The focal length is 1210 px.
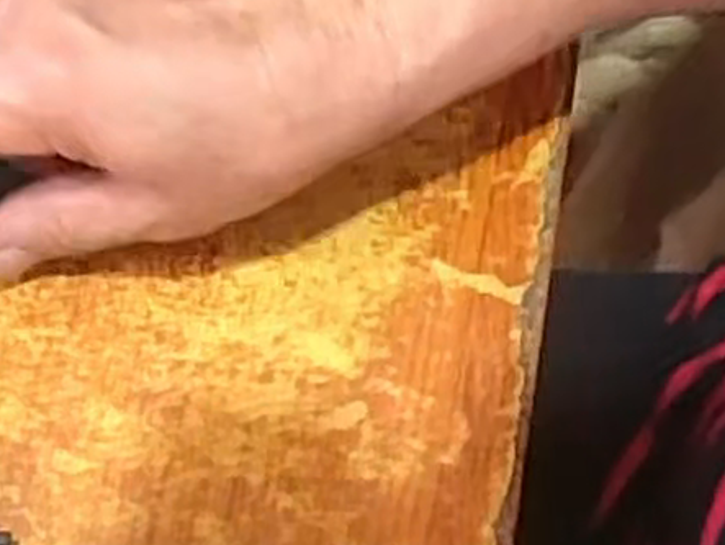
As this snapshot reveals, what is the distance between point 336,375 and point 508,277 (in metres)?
0.057

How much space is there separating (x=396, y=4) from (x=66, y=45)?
3.17 inches

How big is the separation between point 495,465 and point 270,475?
0.059 meters

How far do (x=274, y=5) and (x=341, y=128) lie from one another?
0.034 metres

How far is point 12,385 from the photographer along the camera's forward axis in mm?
325

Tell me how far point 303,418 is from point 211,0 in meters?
0.113

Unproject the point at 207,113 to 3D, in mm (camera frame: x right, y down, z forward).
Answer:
(-36, -37, 281)

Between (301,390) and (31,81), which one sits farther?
(301,390)

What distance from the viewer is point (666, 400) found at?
422mm

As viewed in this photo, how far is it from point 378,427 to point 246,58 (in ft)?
0.350

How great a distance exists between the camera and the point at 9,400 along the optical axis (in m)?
0.323

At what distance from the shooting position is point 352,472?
0.322 m

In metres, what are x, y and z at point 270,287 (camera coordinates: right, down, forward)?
(-0.026, 0.004, 0.342)

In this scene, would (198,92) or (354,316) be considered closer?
(198,92)

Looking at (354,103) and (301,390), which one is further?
(301,390)

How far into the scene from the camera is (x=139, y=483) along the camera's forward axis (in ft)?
1.038

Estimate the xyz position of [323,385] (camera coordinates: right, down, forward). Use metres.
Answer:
(-0.011, 0.031, 0.332)

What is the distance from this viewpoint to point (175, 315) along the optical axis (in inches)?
13.25

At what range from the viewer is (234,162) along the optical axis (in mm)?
288

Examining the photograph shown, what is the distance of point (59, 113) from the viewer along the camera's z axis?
0.903 ft

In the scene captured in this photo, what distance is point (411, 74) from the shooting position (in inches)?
11.62
